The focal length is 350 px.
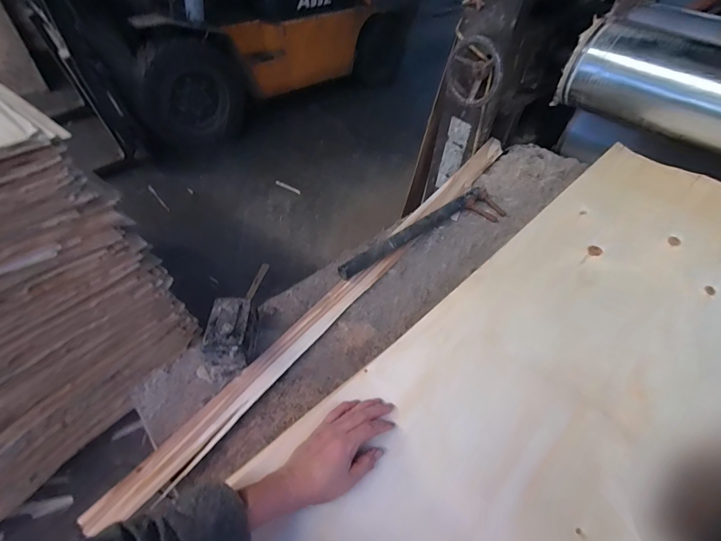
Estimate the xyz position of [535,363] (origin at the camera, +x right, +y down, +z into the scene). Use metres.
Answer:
(0.263, 0.140, 0.530)

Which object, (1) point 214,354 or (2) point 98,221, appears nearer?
(1) point 214,354

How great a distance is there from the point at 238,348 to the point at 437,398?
1.076 feet

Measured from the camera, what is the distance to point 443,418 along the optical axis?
1.588 feet

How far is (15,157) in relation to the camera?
707mm

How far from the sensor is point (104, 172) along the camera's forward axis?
2.170 meters

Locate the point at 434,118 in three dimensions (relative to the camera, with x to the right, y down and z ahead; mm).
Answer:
(240, -492, 1142)

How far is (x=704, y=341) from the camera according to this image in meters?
0.553

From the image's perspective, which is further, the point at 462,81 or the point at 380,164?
the point at 380,164

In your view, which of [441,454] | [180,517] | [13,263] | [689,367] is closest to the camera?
[180,517]

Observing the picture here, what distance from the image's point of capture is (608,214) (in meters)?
0.754

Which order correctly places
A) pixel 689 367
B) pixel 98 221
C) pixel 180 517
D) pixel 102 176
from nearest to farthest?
pixel 180 517, pixel 689 367, pixel 98 221, pixel 102 176

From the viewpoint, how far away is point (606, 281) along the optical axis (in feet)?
2.071

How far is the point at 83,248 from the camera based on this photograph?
879 mm

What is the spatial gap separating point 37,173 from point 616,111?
1.355 m

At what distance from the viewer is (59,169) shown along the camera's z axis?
77.8 cm

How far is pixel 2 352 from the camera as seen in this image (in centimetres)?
83.3

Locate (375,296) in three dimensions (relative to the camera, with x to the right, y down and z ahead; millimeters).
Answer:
(31, 53, 721)

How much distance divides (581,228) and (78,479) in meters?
1.666

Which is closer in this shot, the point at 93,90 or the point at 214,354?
the point at 214,354

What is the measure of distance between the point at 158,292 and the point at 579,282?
1.117 metres

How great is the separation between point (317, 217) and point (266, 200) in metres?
0.330

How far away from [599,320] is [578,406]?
16.3 cm
